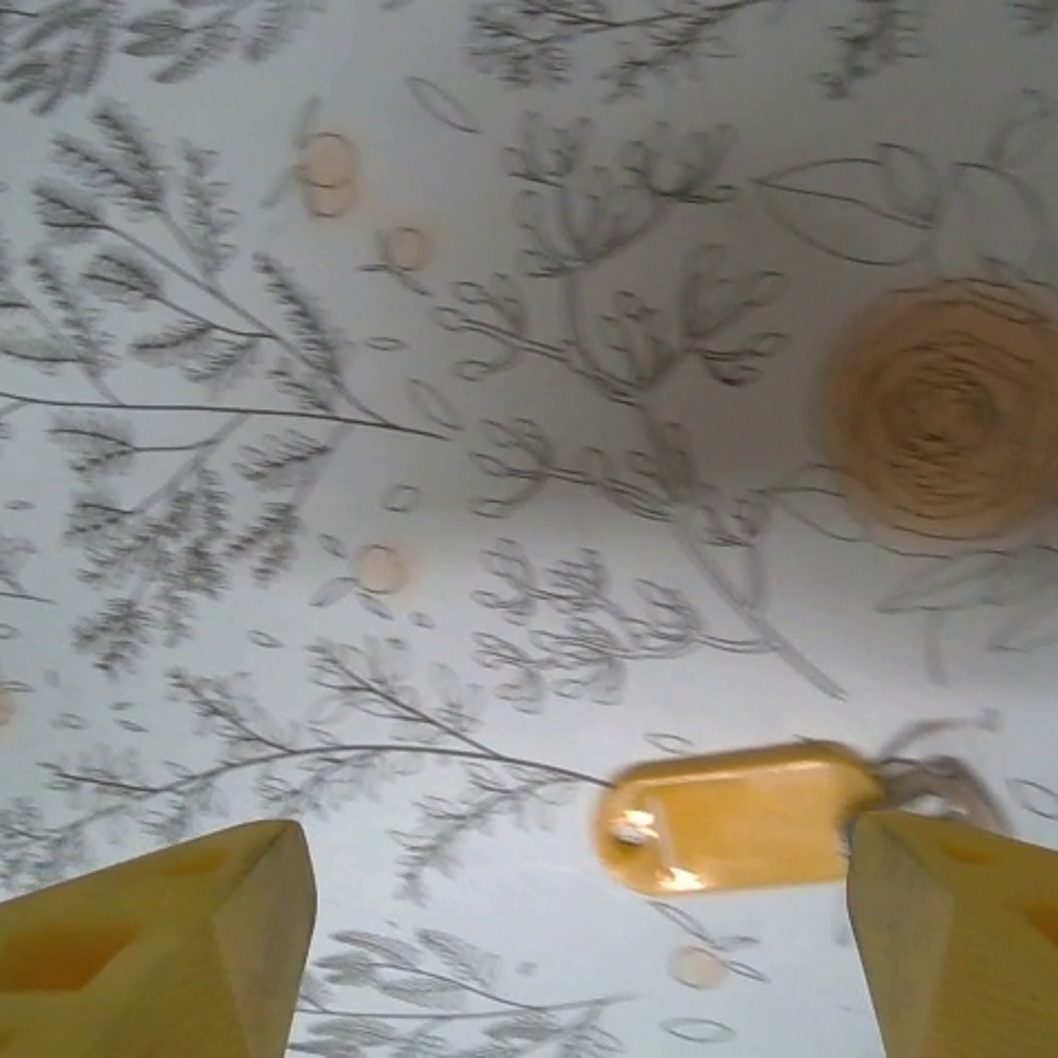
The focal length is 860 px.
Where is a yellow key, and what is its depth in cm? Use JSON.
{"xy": [752, 816], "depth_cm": 14.3}
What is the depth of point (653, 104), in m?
0.129
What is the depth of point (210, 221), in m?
0.150
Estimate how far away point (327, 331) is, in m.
0.148
